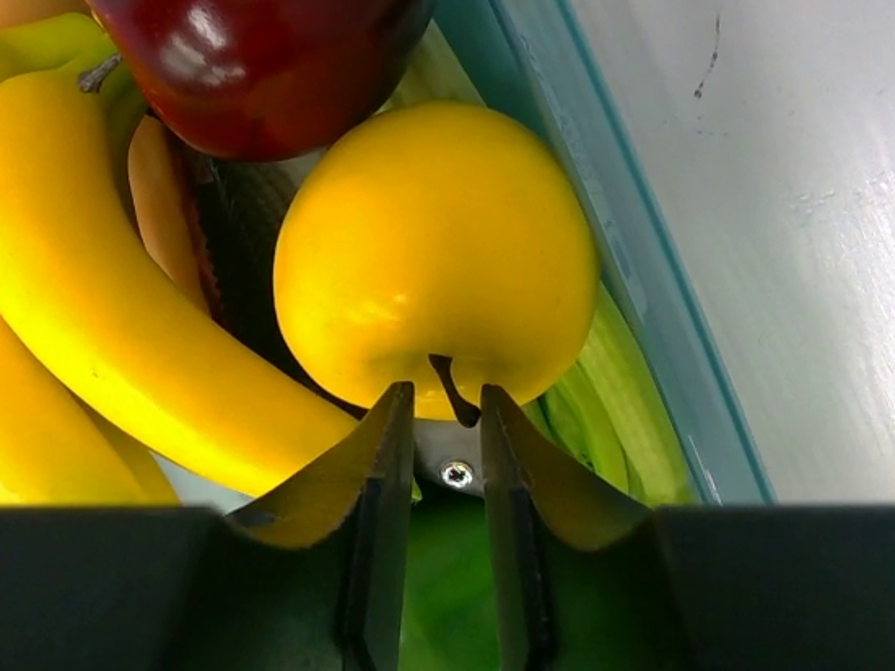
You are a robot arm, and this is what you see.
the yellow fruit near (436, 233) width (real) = 80 millimetres
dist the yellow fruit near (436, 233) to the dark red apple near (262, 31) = 54 millimetres
